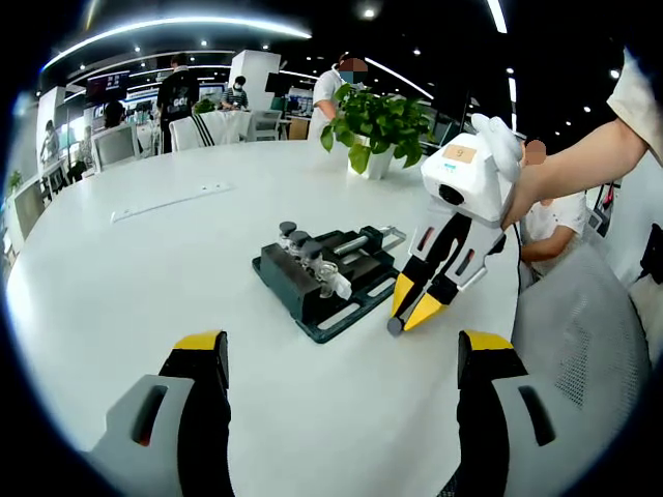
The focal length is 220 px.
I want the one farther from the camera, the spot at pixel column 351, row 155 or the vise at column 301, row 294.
spot at pixel column 351, row 155
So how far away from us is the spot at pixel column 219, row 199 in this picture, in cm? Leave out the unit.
39.7
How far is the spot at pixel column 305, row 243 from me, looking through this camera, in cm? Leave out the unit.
21.0
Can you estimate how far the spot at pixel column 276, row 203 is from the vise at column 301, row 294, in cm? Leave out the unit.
28.0
